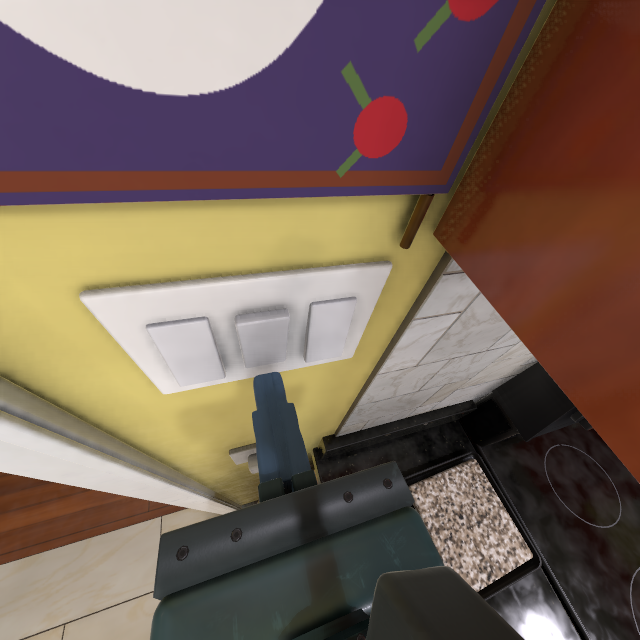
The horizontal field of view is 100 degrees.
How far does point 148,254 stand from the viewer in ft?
0.39

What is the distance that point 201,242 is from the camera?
12.2 cm

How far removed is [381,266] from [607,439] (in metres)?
0.12

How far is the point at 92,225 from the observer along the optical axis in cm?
10.4

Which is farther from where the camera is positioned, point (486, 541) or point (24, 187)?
point (486, 541)

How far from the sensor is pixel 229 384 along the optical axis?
0.785 feet

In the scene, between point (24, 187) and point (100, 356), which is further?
point (100, 356)

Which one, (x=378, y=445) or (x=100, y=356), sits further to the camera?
(x=378, y=445)

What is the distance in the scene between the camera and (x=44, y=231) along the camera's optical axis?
0.330 feet

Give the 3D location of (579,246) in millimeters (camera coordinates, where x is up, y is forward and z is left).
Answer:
(24, 89, -86)

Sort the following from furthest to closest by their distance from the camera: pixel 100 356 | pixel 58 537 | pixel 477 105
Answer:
pixel 58 537 → pixel 100 356 → pixel 477 105

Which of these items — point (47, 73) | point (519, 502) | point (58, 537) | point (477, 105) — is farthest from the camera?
point (58, 537)

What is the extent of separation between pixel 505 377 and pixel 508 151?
20.21 inches

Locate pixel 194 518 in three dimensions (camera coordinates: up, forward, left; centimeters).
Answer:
(-87.2, 118.1, 55.1)

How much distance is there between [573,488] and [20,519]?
6.289 feet

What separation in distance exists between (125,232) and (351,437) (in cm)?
50.3

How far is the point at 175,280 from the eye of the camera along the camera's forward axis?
134 mm

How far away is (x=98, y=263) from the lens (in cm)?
11.6

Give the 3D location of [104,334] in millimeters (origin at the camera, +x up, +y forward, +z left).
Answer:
(-8, 150, 120)

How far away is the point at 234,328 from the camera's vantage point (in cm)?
16.8

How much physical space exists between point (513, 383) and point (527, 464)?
9.61 inches

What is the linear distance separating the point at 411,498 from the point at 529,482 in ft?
2.16

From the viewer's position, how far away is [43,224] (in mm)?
99
